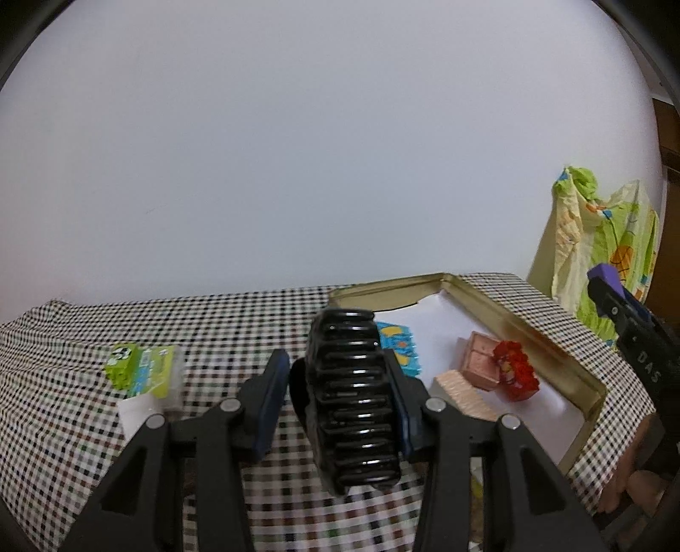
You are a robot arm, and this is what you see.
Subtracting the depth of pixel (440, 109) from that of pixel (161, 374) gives -13.2 cm.
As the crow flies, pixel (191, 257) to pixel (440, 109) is 45.3 cm.
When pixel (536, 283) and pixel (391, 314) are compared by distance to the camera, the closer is pixel (391, 314).
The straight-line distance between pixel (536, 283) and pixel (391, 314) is 50.9 cm.
